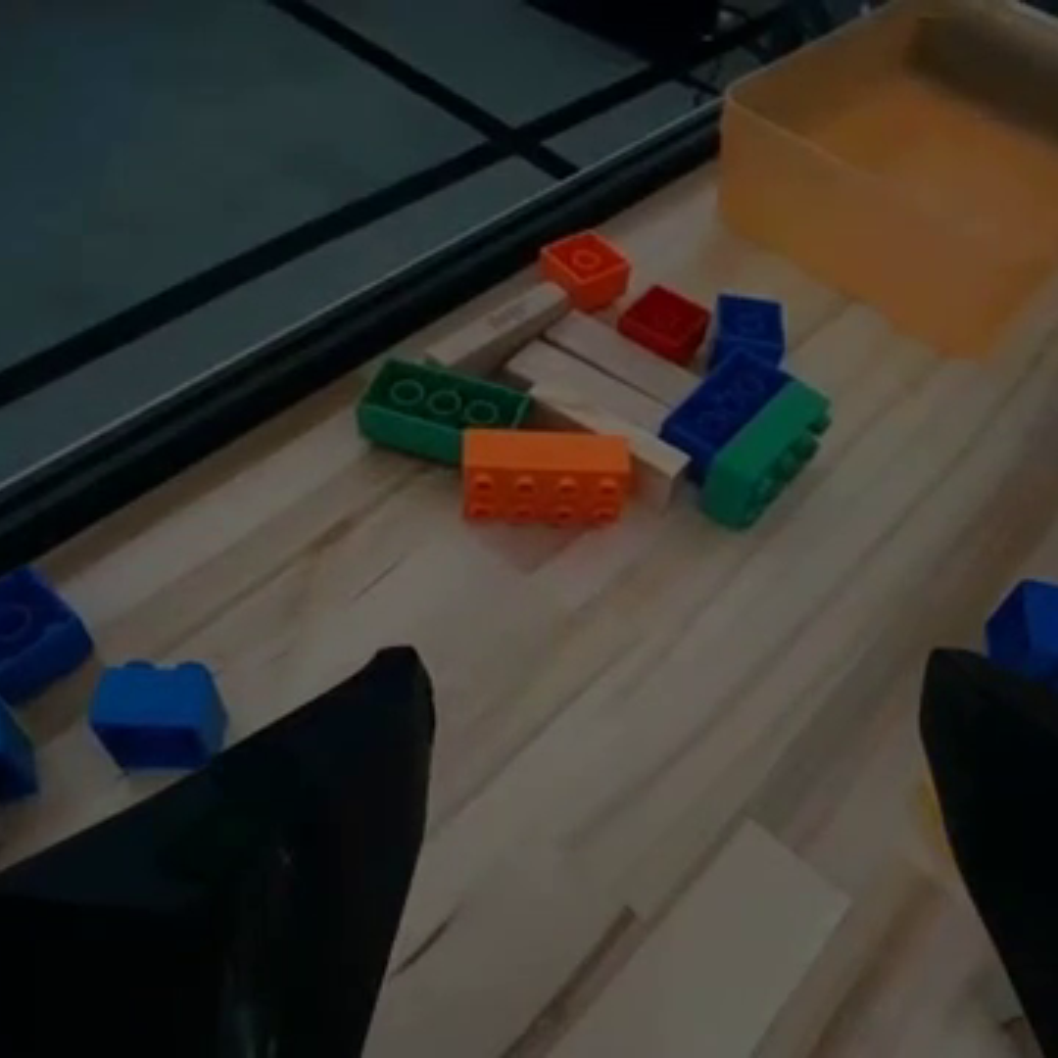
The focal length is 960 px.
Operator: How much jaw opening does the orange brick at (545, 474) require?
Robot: 0.035 m
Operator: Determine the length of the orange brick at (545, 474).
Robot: 0.065 m
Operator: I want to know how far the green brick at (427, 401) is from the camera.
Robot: 0.401 m
